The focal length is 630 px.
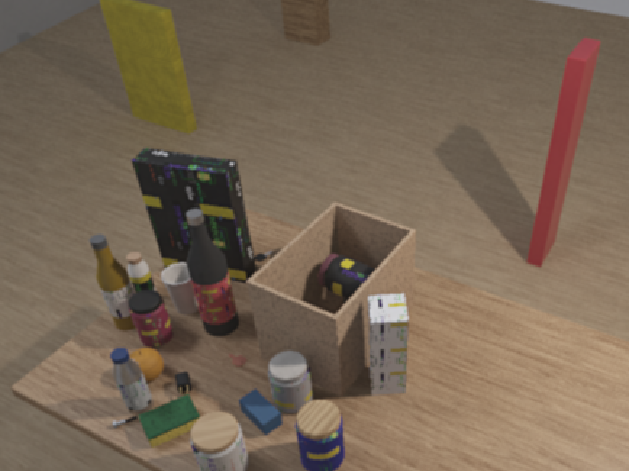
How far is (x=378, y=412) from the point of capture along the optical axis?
1.203 m

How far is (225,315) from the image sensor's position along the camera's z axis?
4.496ft

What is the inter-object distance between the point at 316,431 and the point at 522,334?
0.552 m

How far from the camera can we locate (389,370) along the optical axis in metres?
1.191

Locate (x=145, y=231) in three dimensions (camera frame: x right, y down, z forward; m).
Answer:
(-0.715, -0.012, 2.854)

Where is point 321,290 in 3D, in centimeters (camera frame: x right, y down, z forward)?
(1.6, 12.7, 145.0)

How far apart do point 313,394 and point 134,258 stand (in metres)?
0.516

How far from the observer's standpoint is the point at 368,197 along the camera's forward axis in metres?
2.953

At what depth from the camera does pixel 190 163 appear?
1395mm

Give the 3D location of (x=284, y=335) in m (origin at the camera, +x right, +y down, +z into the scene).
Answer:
(-0.057, 0.195, 1.235)

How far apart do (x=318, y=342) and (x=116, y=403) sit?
1.391ft

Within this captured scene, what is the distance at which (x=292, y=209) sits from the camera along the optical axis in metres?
2.916

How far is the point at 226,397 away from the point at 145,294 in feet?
0.909

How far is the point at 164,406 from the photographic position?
1.225 metres

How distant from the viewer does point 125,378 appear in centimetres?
118.8

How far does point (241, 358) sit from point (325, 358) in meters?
0.226

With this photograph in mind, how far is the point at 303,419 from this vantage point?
1.061m
